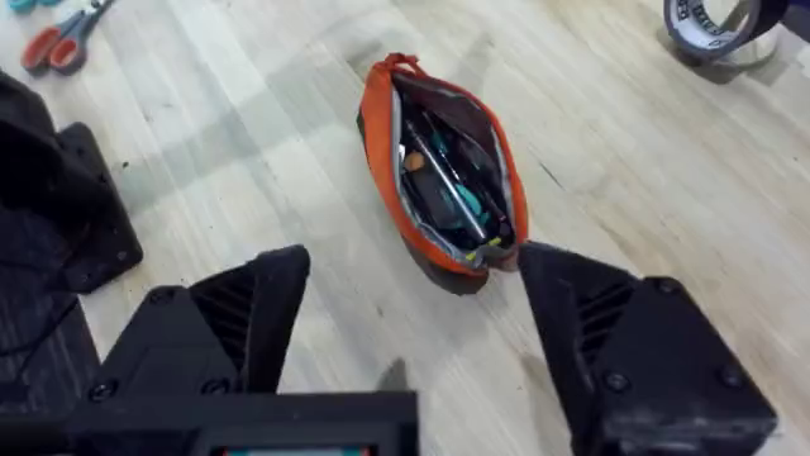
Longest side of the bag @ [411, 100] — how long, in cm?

Around 21.8 cm, longest side.

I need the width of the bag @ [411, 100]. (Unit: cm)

I'd estimate 10.7 cm.

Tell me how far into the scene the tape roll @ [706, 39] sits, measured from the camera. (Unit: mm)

That's 467 mm.

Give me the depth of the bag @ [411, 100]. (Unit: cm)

I'd estimate 44.1 cm.

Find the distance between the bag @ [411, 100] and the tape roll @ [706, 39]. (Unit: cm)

Approximately 30.7 cm.

